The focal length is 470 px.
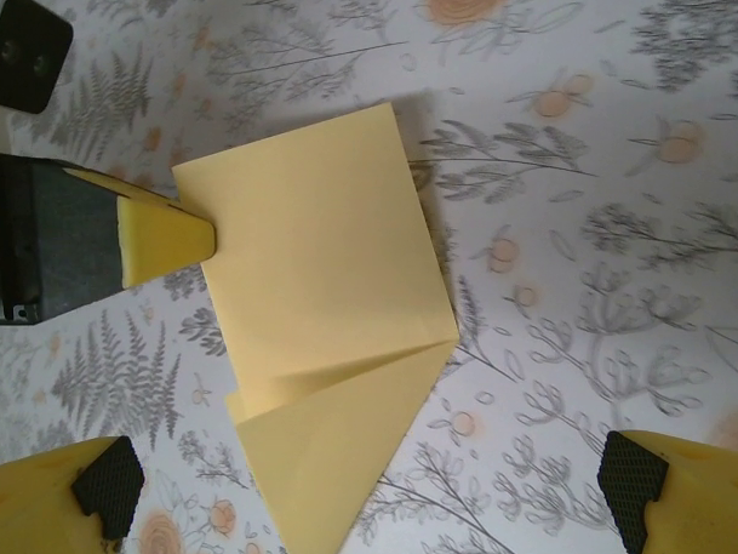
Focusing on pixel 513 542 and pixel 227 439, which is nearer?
pixel 513 542

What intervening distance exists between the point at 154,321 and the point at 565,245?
25.0 centimetres

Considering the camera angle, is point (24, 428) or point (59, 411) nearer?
point (59, 411)

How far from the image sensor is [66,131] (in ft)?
1.371

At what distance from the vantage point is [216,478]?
0.252m

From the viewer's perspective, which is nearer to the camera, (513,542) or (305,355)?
(513,542)

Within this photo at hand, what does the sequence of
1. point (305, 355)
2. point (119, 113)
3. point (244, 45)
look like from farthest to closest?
point (119, 113)
point (244, 45)
point (305, 355)

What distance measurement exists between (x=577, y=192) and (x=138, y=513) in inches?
11.76

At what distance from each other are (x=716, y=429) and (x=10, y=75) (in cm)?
27.5

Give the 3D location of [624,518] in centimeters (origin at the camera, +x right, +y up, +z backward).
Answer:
(4.8, -4.5, -8.7)

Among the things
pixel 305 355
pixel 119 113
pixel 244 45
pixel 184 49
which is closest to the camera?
pixel 305 355

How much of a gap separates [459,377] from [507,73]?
5.00 inches

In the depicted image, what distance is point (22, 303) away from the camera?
0.184 m

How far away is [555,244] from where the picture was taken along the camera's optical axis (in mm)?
176

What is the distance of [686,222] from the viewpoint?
15.4 cm

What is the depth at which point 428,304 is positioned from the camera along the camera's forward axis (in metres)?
0.194

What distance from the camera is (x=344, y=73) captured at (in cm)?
24.6

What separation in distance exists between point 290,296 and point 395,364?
0.053 meters

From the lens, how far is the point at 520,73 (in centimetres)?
19.3

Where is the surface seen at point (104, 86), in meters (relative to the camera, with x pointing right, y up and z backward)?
(-0.221, 0.159, -0.390)

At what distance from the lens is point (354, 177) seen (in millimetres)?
198

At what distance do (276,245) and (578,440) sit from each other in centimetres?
13.7

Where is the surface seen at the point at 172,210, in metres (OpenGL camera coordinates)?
(-0.079, 0.027, -0.189)
